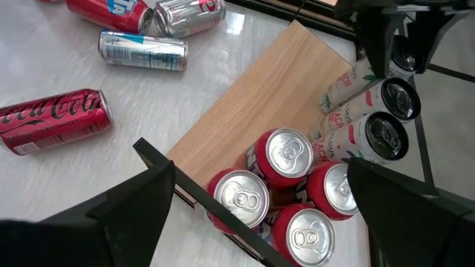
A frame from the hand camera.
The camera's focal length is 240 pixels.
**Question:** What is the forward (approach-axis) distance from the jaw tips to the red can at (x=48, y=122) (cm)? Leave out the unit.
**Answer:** 18.5

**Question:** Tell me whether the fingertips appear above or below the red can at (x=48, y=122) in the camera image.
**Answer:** Below.

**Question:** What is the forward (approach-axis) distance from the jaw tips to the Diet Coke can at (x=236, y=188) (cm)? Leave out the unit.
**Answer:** 10.1

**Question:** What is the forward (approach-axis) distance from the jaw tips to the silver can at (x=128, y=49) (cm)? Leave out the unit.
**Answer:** 29.7

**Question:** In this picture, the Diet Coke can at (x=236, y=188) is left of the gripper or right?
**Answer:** left

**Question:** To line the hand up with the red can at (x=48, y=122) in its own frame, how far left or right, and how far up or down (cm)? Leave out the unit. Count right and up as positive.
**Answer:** (-24.4, -3.4)

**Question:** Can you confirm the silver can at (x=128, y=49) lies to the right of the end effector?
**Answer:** No.

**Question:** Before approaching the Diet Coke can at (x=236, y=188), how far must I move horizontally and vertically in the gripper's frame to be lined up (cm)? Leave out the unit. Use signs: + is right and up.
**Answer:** (-1.2, -7.3)

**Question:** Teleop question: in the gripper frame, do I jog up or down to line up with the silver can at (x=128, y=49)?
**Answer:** up

